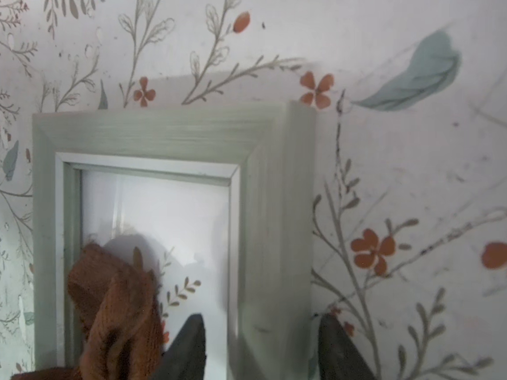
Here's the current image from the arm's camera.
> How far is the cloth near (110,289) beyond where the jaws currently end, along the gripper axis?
Approx. 2.5 centimetres
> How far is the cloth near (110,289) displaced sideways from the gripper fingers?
Left 6.3 centimetres
